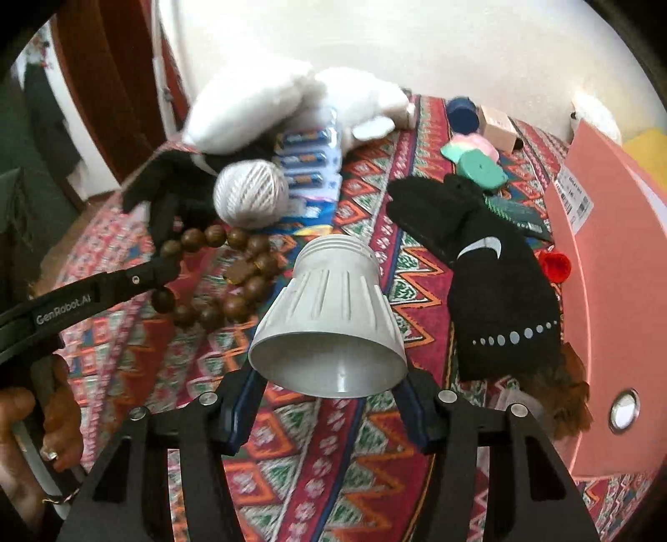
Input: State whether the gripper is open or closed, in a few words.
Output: Open, with its fingers apart.
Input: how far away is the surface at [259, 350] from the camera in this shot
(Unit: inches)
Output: Around 3.2 inches
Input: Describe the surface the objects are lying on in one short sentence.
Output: They are lying on a mostly red cloth with a colourful zigzag and triangle pattern.
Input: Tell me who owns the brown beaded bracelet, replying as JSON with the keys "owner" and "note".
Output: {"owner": null, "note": "The photo can't show who owns the bracelet."}
